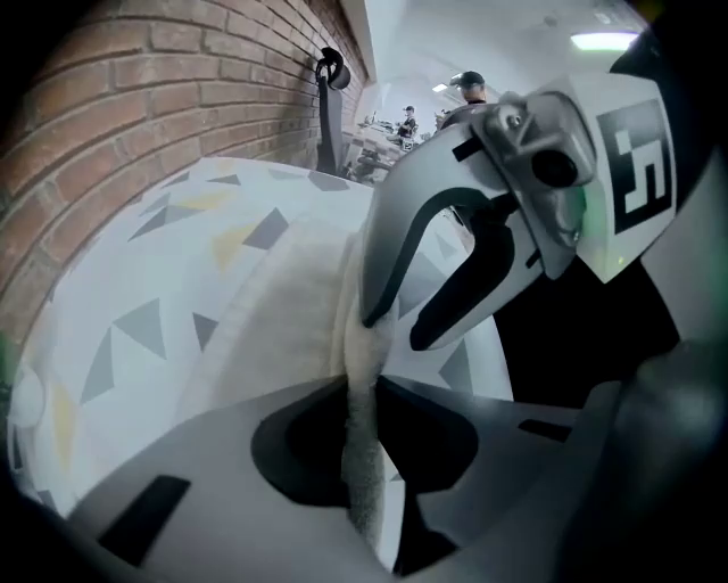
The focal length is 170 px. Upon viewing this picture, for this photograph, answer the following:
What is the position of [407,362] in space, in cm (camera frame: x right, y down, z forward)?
(4.0, 6.0, 13.7)

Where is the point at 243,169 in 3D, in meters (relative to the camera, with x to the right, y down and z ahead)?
(-0.229, -0.244, 0.256)

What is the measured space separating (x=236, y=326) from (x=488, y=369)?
248 mm

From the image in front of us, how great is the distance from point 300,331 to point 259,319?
34 mm

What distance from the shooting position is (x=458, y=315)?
0.311ft

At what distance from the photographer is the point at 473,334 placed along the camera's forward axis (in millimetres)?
178

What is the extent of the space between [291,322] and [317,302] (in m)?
0.029

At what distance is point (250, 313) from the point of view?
4.80 inches

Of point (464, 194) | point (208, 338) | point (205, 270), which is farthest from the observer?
point (205, 270)

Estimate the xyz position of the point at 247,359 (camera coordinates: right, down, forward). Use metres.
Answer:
(-0.079, 0.047, 0.103)

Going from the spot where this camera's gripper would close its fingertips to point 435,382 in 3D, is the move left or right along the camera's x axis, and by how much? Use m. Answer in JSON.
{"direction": "right", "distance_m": 0.057}

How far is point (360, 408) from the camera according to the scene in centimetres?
10.1

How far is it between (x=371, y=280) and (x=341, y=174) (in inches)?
33.74

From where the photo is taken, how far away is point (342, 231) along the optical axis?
8.48 inches

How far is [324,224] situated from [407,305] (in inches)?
5.73

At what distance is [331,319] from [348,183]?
0.301 m

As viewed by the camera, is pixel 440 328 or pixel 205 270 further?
pixel 205 270

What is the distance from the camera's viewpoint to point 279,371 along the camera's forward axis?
0.347 ft

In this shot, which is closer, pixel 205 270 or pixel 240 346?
pixel 240 346

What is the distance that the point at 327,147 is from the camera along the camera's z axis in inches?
23.01

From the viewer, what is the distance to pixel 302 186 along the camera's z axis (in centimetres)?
26.1

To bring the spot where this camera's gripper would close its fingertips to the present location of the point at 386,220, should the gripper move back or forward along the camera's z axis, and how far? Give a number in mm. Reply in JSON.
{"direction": "back", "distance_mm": 37}

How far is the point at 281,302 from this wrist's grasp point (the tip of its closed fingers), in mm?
90

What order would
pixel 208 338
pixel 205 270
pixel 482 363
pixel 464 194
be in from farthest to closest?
1. pixel 482 363
2. pixel 205 270
3. pixel 208 338
4. pixel 464 194

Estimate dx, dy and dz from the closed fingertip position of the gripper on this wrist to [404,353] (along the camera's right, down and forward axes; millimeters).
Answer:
(30, -1, 31)

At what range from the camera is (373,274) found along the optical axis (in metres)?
0.086

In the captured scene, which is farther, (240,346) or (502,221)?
(240,346)
